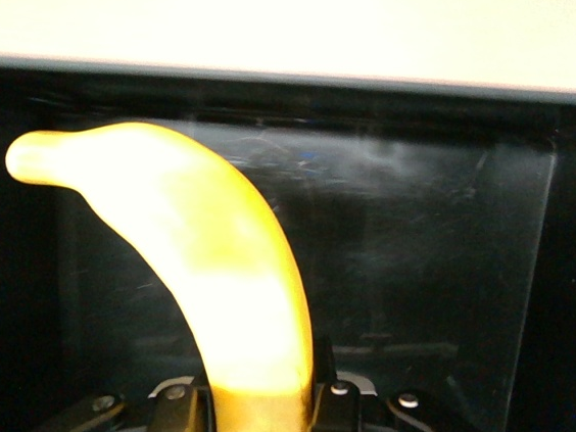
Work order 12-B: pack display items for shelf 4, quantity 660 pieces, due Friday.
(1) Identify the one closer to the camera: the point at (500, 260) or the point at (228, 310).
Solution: The point at (228, 310), I think.
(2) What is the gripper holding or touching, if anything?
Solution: A yellow banana.
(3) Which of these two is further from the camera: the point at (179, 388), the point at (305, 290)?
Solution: The point at (305, 290), I'd say.
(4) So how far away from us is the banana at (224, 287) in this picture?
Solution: Its depth is about 10.3 cm.
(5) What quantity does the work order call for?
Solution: The work order calls for 660 pieces.
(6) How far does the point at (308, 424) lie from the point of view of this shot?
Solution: Close to 11.9 cm.
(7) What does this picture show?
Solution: A brightly lit yellow banana, possibly a toy one, stands out against a dark, scuffed surface, with black gripper parts at the bottom and a bright pale area along the top.
